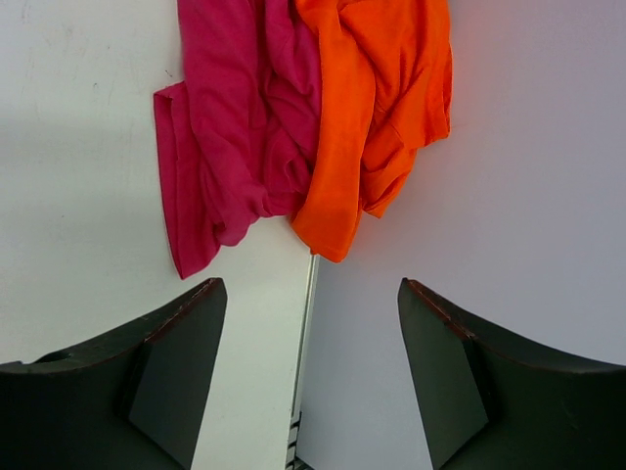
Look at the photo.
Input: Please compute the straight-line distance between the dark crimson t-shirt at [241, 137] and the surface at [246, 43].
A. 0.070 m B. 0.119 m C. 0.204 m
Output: A.
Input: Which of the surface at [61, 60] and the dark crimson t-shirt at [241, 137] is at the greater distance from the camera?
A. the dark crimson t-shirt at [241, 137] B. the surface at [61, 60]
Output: A.
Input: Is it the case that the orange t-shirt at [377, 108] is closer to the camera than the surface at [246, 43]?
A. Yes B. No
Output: B.
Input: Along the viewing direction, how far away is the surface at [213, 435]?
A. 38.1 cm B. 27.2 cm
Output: A.
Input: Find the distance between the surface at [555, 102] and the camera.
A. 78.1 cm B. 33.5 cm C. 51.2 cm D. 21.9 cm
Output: B.
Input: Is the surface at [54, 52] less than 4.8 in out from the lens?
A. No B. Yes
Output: A.
